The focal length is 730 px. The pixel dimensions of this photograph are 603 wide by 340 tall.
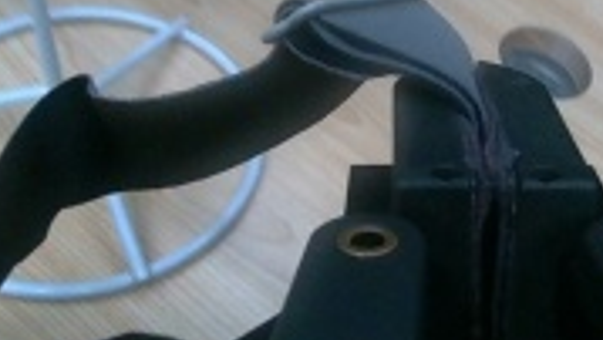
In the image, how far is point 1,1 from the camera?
1.088 ft

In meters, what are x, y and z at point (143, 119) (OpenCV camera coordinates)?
(-0.028, -0.009, 0.135)

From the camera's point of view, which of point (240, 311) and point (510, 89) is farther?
point (240, 311)

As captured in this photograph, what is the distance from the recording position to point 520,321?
8.2cm

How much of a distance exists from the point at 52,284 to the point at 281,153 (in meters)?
0.097

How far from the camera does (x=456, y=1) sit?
37.3 centimetres

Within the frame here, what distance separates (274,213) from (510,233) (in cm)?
21.1

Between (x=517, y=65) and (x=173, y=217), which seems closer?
(x=173, y=217)

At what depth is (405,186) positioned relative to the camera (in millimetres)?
81

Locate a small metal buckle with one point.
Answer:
(348, 5)

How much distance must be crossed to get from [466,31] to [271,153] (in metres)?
0.129

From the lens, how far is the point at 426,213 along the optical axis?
3.18 inches

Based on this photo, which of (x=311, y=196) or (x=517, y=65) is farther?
(x=517, y=65)

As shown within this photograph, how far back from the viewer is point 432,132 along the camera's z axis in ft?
0.299

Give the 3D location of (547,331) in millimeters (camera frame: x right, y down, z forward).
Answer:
(28, 18, 82)

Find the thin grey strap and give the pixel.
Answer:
(392, 48)

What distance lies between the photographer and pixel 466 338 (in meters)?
0.084

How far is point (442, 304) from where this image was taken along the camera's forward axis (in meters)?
0.083

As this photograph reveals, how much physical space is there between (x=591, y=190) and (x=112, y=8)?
29.6 centimetres
